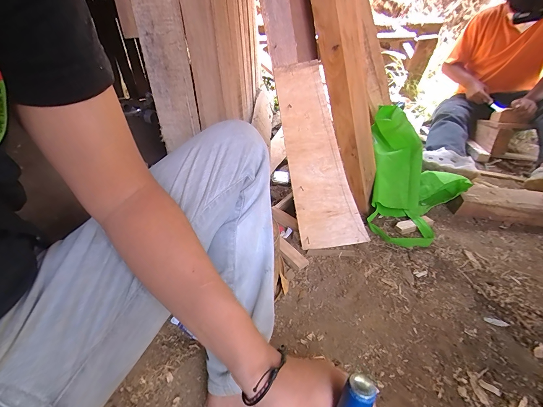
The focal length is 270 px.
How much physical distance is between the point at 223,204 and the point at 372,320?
0.45 metres

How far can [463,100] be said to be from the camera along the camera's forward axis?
154.6cm

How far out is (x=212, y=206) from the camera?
0.36 meters

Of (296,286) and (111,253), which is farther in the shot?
(296,286)

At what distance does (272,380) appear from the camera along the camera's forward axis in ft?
0.74

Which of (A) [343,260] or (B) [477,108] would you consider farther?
(B) [477,108]

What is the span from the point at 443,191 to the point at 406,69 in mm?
1550

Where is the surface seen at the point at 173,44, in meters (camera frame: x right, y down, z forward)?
(-0.226, -0.369, 0.627)

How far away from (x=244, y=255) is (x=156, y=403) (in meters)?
0.29

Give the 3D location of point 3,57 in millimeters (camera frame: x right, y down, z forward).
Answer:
(-173, -94, 175)

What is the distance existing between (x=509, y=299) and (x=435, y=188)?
1.395ft

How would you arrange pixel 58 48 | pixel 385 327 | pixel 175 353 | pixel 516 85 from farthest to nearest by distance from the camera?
pixel 516 85 → pixel 385 327 → pixel 175 353 → pixel 58 48

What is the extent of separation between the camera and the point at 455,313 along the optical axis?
2.030 ft

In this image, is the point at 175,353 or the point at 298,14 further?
the point at 298,14

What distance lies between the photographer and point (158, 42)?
62.9 cm

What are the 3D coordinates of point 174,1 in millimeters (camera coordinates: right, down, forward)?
(-217, -454, 607)

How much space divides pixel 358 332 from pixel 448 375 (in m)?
0.17

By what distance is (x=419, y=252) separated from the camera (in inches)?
30.50

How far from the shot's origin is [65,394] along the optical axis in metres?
0.23

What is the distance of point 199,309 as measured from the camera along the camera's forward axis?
251mm

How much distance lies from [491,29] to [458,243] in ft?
4.30

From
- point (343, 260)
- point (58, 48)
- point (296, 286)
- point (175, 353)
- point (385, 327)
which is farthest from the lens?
point (343, 260)

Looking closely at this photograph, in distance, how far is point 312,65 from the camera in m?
0.60
